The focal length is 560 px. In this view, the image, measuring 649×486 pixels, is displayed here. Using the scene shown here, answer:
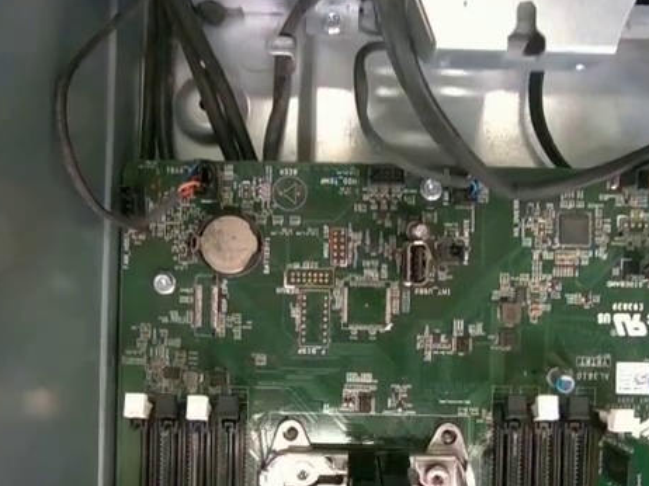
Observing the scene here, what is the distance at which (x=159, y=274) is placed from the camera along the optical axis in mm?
199

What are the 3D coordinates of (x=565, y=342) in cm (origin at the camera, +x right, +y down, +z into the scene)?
(8.6, 3.5, 19.4)

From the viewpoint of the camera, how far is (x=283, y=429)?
0.641 feet

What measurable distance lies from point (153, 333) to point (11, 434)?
63 millimetres

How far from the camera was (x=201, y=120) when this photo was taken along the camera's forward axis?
0.717 feet

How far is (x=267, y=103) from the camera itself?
22.0cm

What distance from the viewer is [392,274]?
0.198 m

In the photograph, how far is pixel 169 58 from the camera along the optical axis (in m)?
0.220

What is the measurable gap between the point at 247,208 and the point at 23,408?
93 mm

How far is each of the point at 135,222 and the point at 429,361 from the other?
0.364 ft

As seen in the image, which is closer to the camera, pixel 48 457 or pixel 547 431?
pixel 48 457

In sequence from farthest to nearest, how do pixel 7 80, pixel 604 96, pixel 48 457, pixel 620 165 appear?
pixel 604 96 → pixel 620 165 → pixel 48 457 → pixel 7 80

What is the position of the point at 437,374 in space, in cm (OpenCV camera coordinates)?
(4.0, 4.7, 19.5)

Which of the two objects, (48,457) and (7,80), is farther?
(48,457)

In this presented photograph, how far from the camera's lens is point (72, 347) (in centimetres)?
17.4

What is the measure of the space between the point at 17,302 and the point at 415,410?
12.9 centimetres

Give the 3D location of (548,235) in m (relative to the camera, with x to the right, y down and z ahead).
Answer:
(0.080, -0.003, 0.196)

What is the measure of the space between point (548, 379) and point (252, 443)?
0.107 metres

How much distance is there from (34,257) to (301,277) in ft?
0.277

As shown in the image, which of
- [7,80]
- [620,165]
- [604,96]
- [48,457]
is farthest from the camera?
[604,96]

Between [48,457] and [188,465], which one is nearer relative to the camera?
[48,457]

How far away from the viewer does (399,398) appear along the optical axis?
0.195 metres

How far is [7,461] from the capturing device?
141mm
